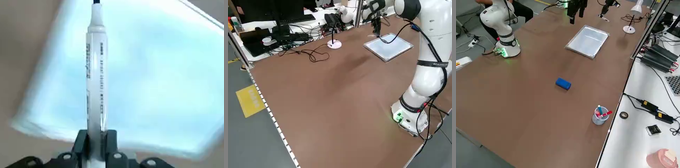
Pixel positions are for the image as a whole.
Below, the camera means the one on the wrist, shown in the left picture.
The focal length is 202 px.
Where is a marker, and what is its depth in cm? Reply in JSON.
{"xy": [95, 82], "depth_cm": 13.8}
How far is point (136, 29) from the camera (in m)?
0.304
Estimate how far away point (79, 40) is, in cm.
29.0
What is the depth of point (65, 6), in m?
0.261
